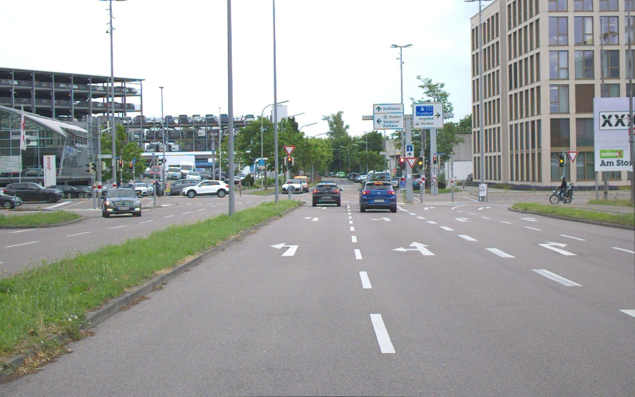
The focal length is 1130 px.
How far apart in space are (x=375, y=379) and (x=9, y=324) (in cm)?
339

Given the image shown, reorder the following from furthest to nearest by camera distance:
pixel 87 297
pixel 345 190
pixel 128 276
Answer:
pixel 345 190 → pixel 128 276 → pixel 87 297

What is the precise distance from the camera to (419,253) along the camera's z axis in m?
24.1

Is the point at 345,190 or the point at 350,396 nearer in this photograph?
the point at 350,396

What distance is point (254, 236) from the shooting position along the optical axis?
1197 inches

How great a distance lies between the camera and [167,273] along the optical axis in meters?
17.0

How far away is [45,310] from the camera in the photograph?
11.1 meters

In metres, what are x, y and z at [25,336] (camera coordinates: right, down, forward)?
(-2.46, 1.20, 9.63)

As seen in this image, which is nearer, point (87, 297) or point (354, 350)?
point (354, 350)

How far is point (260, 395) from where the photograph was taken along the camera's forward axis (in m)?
8.18

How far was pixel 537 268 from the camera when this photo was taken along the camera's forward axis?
19.6 m

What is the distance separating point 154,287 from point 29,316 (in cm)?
501

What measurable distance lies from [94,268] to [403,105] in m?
61.9

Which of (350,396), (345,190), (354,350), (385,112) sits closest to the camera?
(350,396)

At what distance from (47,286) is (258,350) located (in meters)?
4.80

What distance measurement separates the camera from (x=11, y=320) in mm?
10007

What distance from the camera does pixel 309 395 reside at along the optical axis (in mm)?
8133

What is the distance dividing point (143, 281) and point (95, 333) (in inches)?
161

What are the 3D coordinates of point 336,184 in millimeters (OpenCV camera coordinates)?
(1275, -610, 68247)

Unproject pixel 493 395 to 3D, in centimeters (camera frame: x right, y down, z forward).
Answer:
(129, 145, 823)

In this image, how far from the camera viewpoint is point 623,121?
6522 cm

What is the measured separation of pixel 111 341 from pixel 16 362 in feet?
6.45
